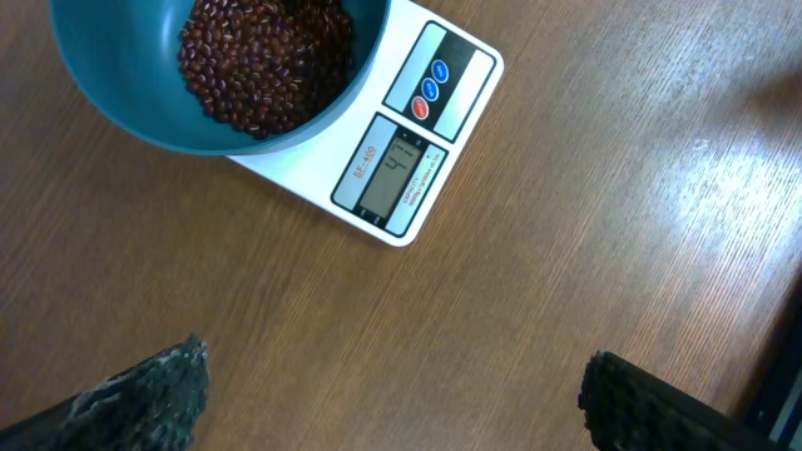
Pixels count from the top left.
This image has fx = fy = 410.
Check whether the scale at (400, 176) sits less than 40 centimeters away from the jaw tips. yes
